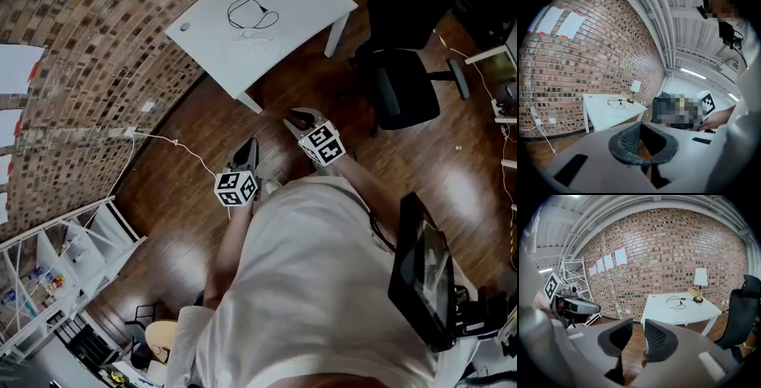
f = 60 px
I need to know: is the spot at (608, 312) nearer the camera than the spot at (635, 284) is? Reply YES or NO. NO
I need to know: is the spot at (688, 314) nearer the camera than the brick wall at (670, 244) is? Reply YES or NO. YES
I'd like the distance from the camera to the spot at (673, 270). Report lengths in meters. 0.756
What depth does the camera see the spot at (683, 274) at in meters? 0.731
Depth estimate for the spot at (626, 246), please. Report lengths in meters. 0.805
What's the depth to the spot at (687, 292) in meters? 0.758
